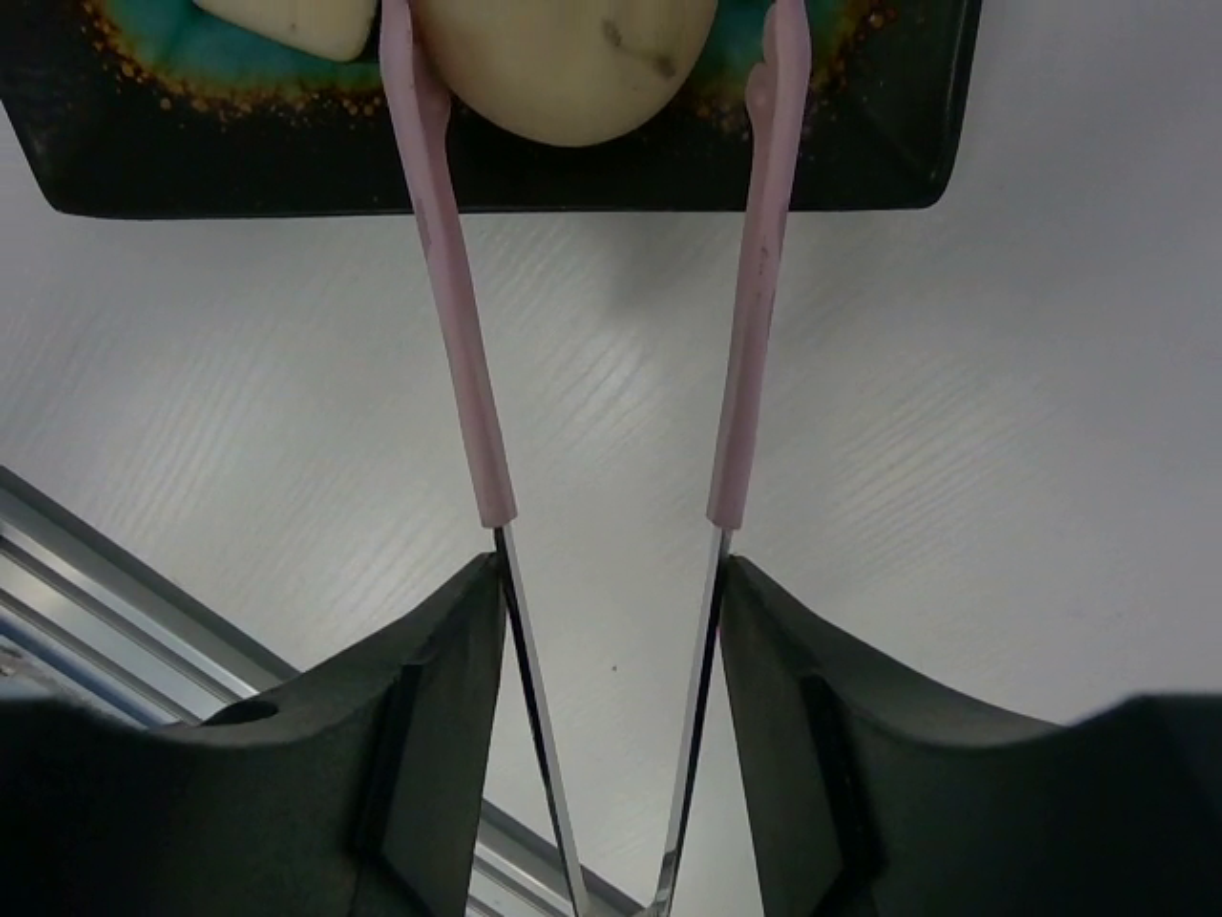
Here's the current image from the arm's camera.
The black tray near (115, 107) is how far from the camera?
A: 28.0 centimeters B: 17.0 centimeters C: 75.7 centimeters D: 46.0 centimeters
B
